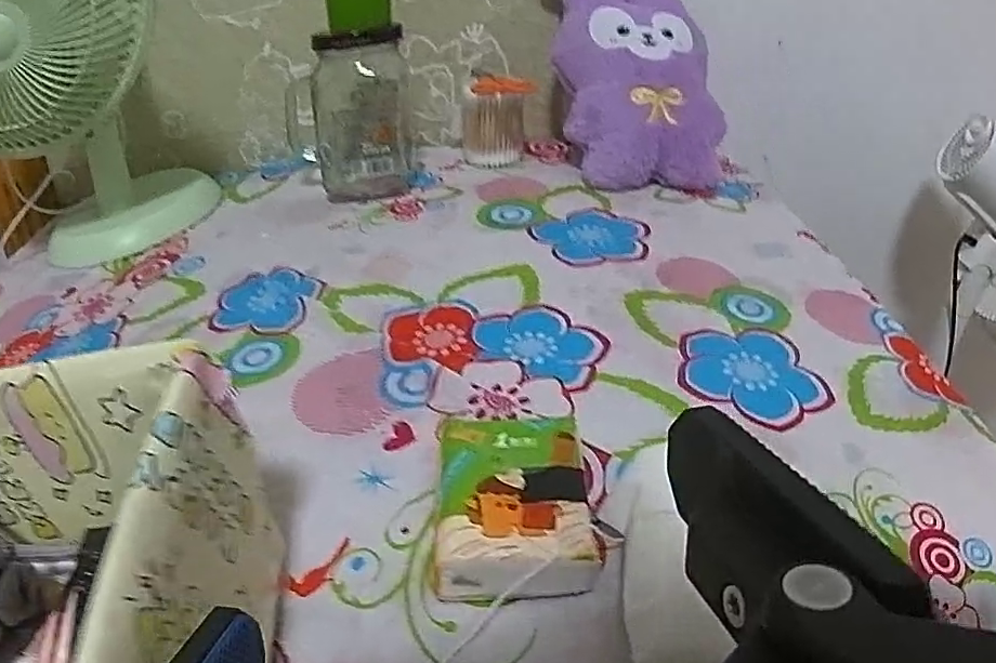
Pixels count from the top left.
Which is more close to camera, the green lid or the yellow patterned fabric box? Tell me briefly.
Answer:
The yellow patterned fabric box is closer to the camera.
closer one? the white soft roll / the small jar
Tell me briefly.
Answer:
The white soft roll is nearer.
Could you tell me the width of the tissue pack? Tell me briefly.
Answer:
It's about 52 millimeters across.
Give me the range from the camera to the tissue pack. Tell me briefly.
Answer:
The camera is 220 millimeters from the tissue pack.
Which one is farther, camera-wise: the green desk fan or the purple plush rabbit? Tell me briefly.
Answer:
the purple plush rabbit
